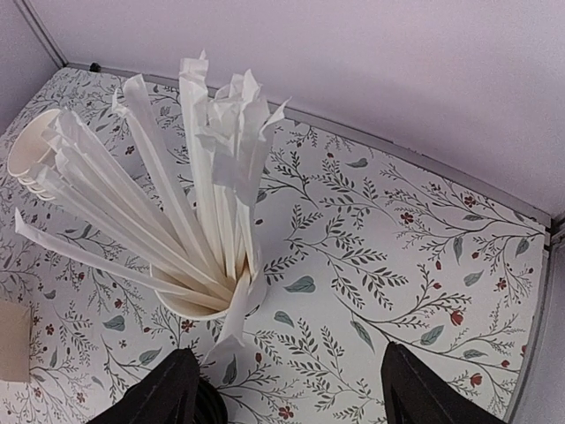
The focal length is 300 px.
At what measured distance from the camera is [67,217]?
1.238 feet

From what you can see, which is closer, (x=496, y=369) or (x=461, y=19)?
(x=461, y=19)

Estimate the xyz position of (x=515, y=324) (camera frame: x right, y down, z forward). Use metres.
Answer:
(0.263, 0.130, 0.255)

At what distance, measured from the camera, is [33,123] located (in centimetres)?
25.2

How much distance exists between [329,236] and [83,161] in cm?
25.3

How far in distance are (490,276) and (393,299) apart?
12.4 centimetres

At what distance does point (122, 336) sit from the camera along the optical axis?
0.968ft

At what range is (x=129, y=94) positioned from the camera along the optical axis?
0.155 m

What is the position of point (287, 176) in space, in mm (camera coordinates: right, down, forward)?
(4, -42, 368)

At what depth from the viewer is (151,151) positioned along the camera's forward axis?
174mm

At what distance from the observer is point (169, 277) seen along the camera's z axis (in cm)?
22.1

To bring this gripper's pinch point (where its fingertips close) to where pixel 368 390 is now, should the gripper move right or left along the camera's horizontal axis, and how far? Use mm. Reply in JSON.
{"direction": "right", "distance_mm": 82}

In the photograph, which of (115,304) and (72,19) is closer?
(115,304)

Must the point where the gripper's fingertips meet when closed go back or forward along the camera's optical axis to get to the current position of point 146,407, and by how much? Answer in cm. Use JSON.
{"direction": "back", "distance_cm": 3.7}

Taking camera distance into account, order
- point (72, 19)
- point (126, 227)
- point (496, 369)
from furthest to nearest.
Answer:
point (72, 19) > point (496, 369) > point (126, 227)

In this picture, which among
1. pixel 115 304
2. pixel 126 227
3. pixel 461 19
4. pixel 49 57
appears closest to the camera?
pixel 126 227

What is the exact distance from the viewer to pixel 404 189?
34.4cm

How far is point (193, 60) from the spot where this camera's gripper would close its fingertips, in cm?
13.2

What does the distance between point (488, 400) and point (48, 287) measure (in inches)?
22.47

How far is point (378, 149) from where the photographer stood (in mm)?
383

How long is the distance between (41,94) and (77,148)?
71.6 centimetres

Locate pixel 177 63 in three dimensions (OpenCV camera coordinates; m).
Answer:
(-0.185, -0.256, 0.461)

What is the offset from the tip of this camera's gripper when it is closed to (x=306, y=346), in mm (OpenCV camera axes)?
(21, 83, 185)

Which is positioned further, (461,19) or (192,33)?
(192,33)

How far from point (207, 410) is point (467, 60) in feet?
1.332

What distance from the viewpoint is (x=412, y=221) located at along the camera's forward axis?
32.5cm

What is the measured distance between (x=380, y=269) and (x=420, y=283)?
0.047m
